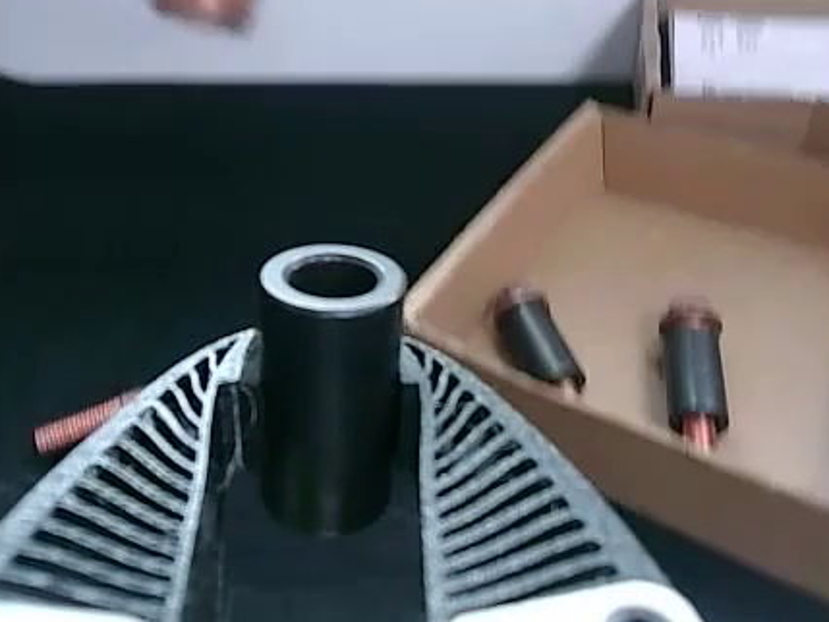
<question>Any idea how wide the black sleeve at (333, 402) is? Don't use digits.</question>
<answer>twenty millimetres</answer>
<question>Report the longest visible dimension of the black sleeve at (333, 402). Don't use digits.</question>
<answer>forty-two millimetres</answer>
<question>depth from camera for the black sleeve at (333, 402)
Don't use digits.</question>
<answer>one hundred seventeen millimetres</answer>
